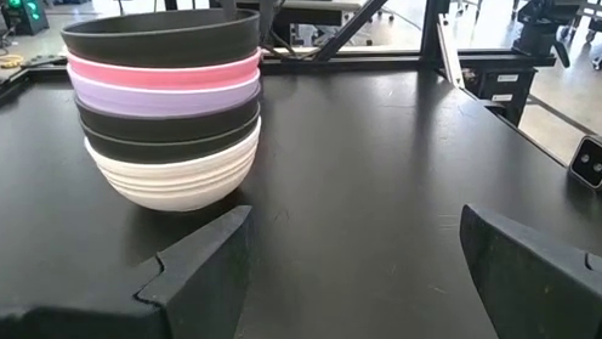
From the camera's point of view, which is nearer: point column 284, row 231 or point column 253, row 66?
Point column 253, row 66.
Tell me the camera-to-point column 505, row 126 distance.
52.3 centimeters.
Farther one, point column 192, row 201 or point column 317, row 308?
Point column 192, row 201.
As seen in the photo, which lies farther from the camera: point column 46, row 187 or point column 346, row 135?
Point column 346, row 135.
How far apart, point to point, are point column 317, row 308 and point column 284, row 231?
8.6 centimeters.
